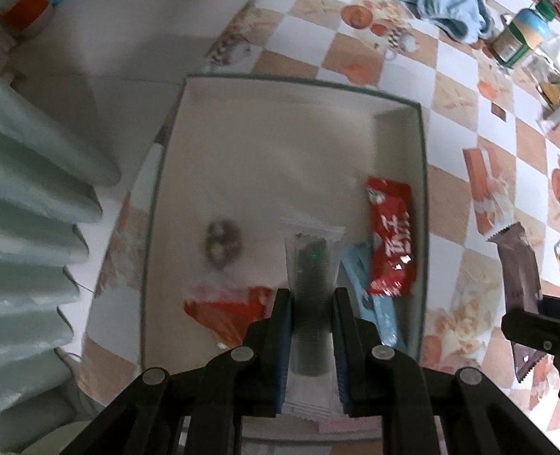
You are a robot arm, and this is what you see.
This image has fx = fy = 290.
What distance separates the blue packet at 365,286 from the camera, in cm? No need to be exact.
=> Its depth is about 22cm.
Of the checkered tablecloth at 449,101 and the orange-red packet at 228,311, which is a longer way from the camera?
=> Farther: the checkered tablecloth
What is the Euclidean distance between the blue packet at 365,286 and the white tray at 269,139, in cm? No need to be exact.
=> My estimate is 15cm.
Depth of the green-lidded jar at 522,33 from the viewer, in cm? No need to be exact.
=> Maybe 21cm.
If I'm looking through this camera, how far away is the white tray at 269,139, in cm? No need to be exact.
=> The white tray at 269,139 sits about 25cm away.
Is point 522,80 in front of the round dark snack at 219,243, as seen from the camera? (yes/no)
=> No
